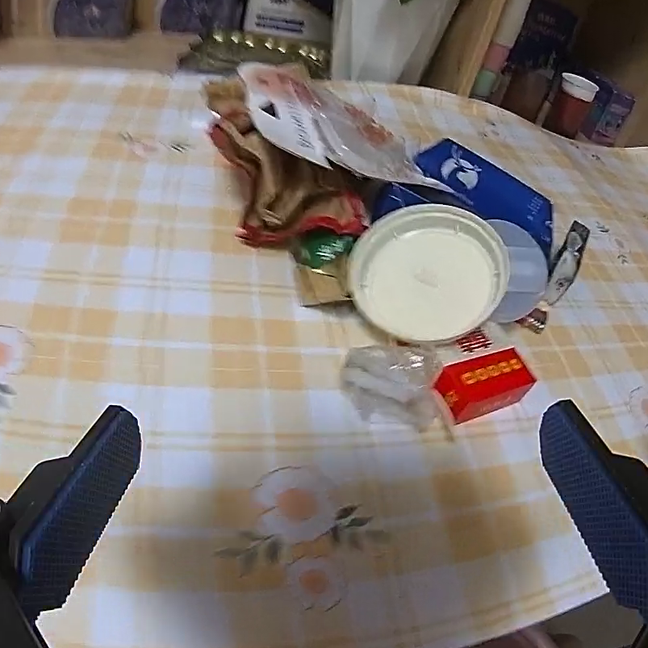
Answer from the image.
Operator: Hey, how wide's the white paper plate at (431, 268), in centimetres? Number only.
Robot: 9.3
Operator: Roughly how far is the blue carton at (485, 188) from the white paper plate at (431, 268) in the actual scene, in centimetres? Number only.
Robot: 16.1
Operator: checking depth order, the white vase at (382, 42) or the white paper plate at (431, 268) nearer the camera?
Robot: white paper plate
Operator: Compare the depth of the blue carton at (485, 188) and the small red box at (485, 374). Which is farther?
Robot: blue carton
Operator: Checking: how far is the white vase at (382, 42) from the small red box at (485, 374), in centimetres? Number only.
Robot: 48.3
